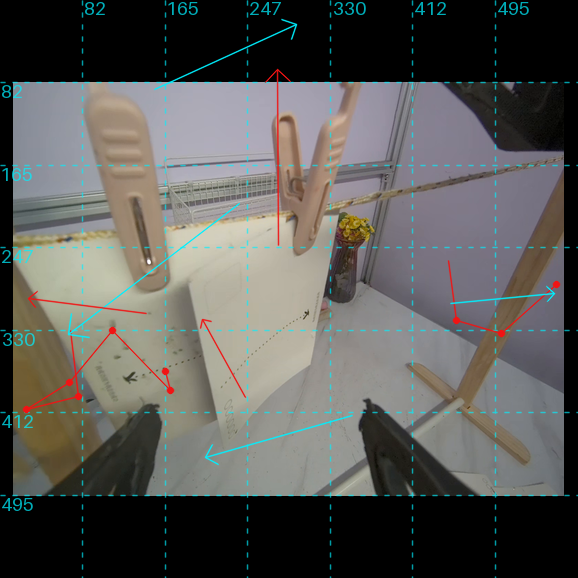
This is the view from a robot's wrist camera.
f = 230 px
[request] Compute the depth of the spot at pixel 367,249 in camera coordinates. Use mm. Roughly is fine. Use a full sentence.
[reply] In this image, the depth of the spot at pixel 367,249 is roughly 939 mm.
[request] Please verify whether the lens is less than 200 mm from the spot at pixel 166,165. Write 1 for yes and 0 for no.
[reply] 0
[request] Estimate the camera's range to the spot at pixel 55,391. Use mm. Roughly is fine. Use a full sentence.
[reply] The distance from the camera to the spot at pixel 55,391 is 79 mm.
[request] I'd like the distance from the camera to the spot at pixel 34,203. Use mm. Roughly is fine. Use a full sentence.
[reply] The scene depth at the spot at pixel 34,203 is 319 mm.
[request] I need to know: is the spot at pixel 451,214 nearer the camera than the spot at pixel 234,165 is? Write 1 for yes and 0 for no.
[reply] 0
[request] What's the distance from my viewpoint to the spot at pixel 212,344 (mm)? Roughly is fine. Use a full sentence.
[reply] The picture puts the spot at pixel 212,344 at a depth of 107 mm.
